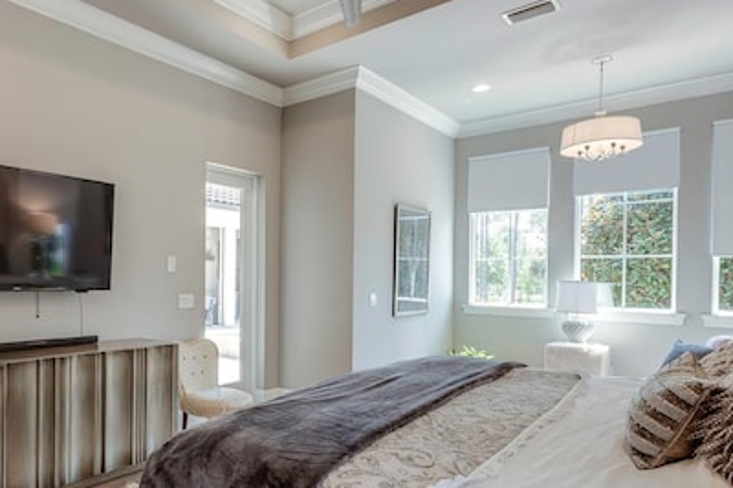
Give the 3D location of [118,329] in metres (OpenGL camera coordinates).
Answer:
(-1.82, -0.62, -3.49)

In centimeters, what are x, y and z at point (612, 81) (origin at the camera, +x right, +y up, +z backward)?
(220, 146, -534)

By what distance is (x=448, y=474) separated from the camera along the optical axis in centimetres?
131

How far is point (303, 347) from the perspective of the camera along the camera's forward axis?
15.6 ft

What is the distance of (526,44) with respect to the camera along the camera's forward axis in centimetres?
440

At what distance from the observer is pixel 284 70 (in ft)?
15.2

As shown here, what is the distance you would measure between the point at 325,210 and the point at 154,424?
7.89ft

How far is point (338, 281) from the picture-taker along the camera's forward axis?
464 cm

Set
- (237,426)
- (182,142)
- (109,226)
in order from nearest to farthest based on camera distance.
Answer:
(237,426), (109,226), (182,142)

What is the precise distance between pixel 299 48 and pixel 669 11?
8.57 feet

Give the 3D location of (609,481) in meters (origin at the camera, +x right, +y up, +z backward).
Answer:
(0.58, -0.59, -1.32)

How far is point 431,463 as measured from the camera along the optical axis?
1.37 meters

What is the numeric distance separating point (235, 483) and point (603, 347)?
4.79 metres

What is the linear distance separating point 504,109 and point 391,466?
522cm

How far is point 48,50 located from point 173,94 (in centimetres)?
99

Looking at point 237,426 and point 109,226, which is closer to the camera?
point 237,426

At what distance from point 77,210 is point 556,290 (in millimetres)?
4746

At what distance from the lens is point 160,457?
1418mm

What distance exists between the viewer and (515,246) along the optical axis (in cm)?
618

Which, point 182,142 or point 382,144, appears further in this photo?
point 382,144

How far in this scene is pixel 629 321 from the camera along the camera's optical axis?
549 centimetres

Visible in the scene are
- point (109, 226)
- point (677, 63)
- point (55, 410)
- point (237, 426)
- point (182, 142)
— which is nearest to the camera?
point (237, 426)
